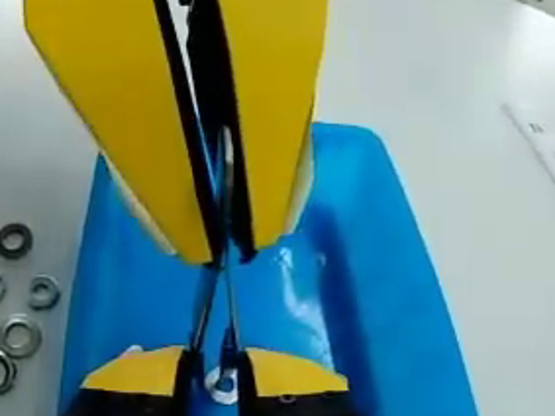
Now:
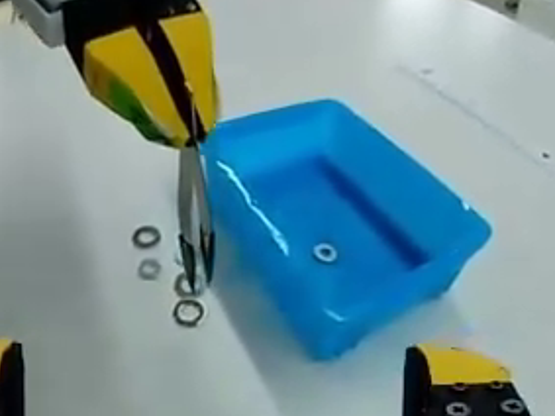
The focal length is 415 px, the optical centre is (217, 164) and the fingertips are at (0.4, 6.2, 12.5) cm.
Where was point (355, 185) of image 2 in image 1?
[347, 269]
